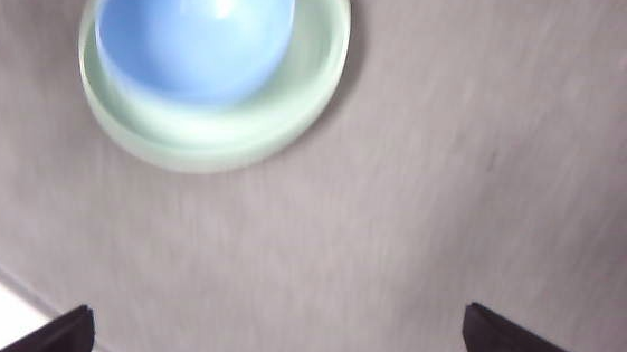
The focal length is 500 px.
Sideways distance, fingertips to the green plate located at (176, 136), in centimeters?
7.5 centimeters to the left
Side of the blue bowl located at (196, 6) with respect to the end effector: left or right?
left
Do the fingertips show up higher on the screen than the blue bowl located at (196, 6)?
no
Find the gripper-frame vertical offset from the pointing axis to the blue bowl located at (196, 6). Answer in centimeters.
7.0 centimeters up
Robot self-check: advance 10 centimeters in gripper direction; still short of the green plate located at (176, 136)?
yes
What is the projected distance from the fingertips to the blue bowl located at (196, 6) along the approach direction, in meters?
around 0.308 meters
